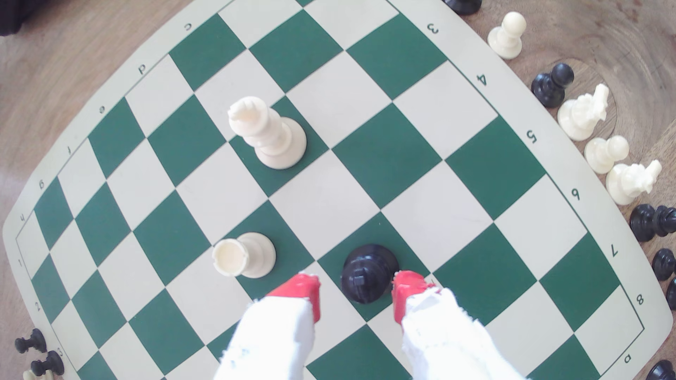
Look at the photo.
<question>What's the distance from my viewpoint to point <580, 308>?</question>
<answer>It's 18.3 centimeters away.</answer>
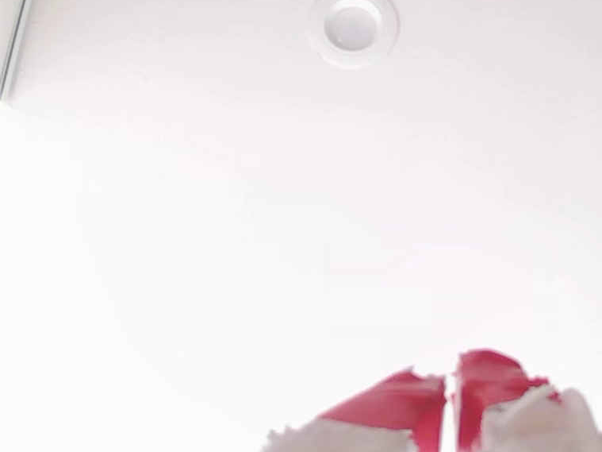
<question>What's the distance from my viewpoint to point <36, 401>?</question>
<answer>It's 76.2 centimeters away.</answer>
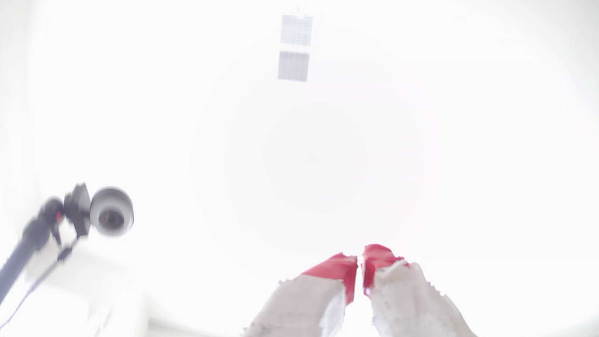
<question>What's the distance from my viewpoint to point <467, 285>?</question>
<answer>It's 75.5 centimeters away.</answer>
